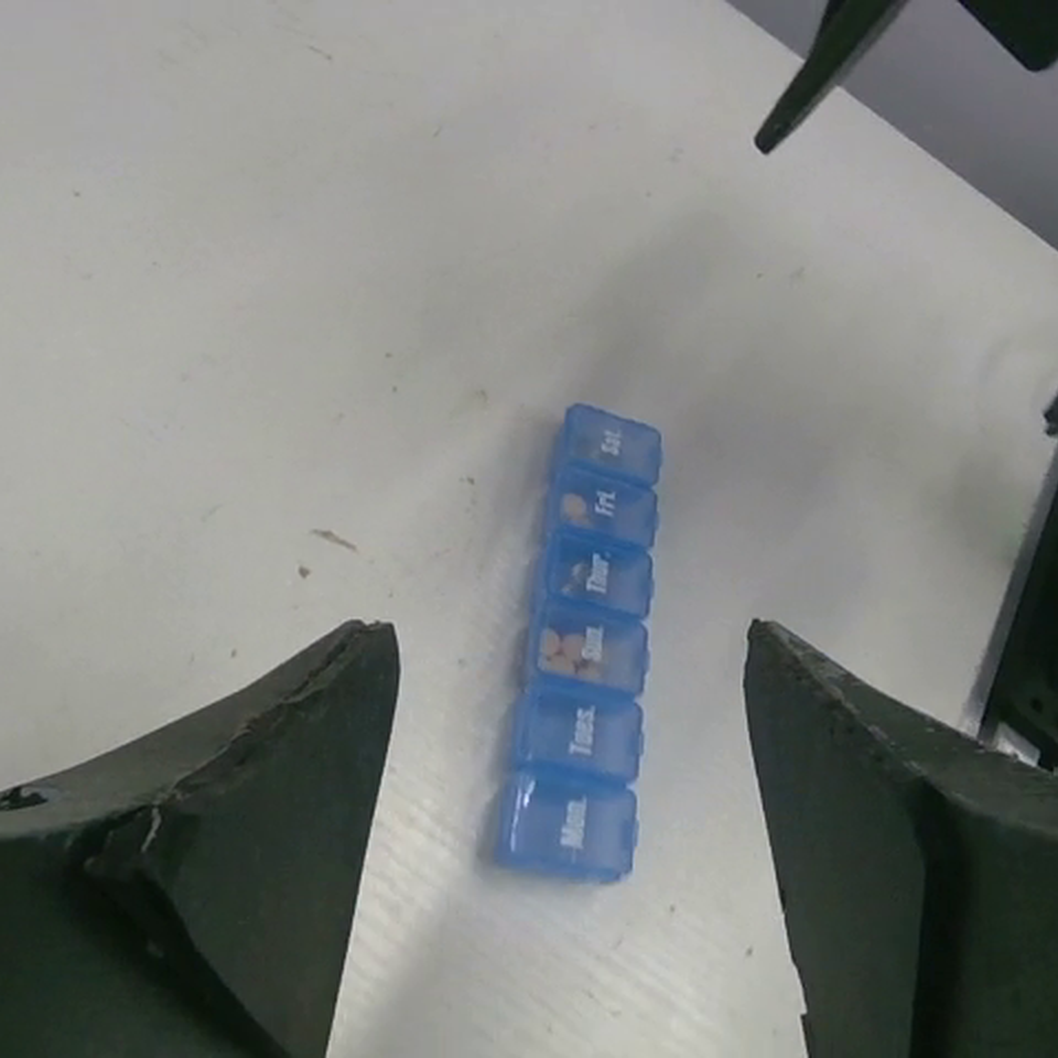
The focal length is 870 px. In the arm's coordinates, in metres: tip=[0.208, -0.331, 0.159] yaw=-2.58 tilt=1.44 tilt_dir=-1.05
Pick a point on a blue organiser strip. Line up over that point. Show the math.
Blue organiser strip: pixel (576, 739)
Going straight down, the gripper lands at: (413, 825)
Gap right in the image ≈ 0.044 m
Gap up in the image ≈ 0.025 m
Image right, in the arm's axes = (cos(yaw), sin(yaw)) = (cos(-2.58), sin(-2.58)) = (-0.846, -0.533)
Image up, in the arm's axes = (-sin(yaw), cos(yaw)) = (0.533, -0.846)
Move = gap right × image right + gap up × image up = 0.044 × (-0.846, -0.533) + 0.025 × (0.533, -0.846) = (-0.024, -0.045) m
Target = tip + move = (0.208, -0.331) + (-0.024, -0.045) = (0.184, -0.376) m
Length of the move = √((-0.024)² + (-0.045)²) = 0.051 m
Lined up before the move (within 0.02 m)? 0.051 ≥ 0.02, so no
